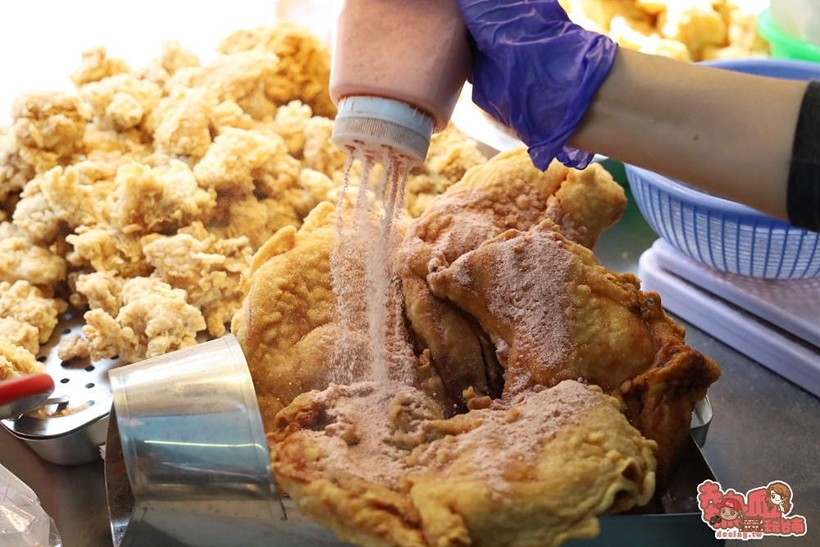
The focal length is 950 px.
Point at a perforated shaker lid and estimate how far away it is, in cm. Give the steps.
Position in the image: (382, 129)
Endpoints: (335, 119), (429, 139)
Size in pixels = sqrt((429 - 335)**2 + (139 - 119)**2) = 96 px
Actual size ~ 4.9 cm
Depth = focal length * actual size / size in pixels = 950 * 4.9 / 96 = 48.5 cm
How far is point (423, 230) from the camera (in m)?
0.585
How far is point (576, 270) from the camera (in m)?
0.525
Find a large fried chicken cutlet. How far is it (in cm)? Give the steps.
Position in the image: (544, 299)
Endpoints: (429, 208), (690, 415)
Size in pixels = sqrt((690 - 429)**2 + (415 - 208)**2) = 333 px
Actual size ~ 18.8 cm
Depth = focal length * actual size / size in pixels = 950 * 18.8 / 333 = 53.6 cm
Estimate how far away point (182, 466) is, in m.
0.467
